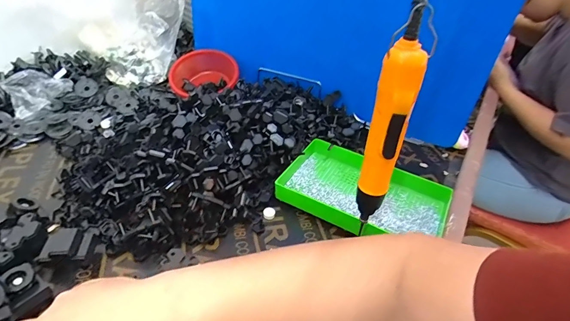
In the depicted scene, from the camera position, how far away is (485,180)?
0.98 metres

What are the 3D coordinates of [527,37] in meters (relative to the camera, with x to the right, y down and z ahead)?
(0.861, -0.435, 1.221)

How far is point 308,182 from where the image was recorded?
0.57 meters

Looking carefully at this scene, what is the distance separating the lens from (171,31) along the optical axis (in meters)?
0.74

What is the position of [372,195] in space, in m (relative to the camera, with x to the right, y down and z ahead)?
(0.095, 0.038, 0.371)

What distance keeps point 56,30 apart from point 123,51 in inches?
7.37

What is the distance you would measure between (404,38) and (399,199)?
0.32m

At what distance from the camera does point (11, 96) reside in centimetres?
65.0

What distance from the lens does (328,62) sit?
635 millimetres

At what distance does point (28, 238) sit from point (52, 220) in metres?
0.07

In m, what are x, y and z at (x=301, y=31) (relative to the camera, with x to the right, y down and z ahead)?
(0.030, -0.231, 0.614)

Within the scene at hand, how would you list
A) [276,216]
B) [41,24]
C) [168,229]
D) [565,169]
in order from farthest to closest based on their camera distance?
1. [565,169]
2. [41,24]
3. [276,216]
4. [168,229]

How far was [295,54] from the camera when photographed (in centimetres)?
68.1

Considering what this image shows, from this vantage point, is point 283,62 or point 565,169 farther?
point 565,169

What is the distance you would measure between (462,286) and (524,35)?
127.0cm

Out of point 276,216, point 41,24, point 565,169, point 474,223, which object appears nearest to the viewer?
point 276,216

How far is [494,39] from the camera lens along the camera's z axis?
2.023ft

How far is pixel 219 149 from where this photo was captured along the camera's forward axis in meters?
0.53

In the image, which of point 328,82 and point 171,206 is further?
point 328,82

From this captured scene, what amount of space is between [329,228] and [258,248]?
11.1cm

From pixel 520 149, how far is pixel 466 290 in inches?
32.59

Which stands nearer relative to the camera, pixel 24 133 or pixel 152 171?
pixel 152 171

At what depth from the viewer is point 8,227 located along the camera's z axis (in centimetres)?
42.7
